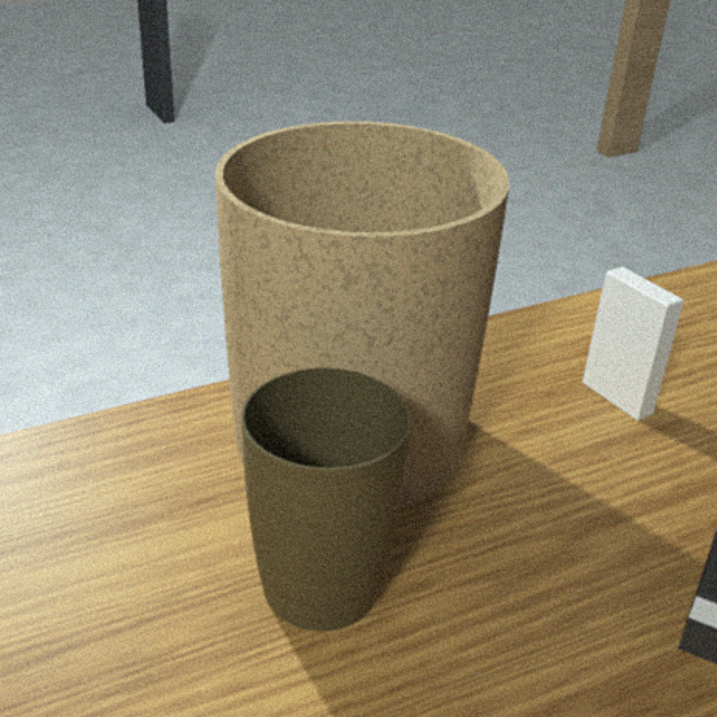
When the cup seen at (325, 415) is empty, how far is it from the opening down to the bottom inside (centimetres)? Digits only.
9

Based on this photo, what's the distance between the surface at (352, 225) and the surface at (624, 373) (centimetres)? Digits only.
17

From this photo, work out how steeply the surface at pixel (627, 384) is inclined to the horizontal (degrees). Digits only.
90

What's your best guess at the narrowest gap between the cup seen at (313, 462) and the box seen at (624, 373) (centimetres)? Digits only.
18

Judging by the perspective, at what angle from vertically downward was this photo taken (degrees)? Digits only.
57

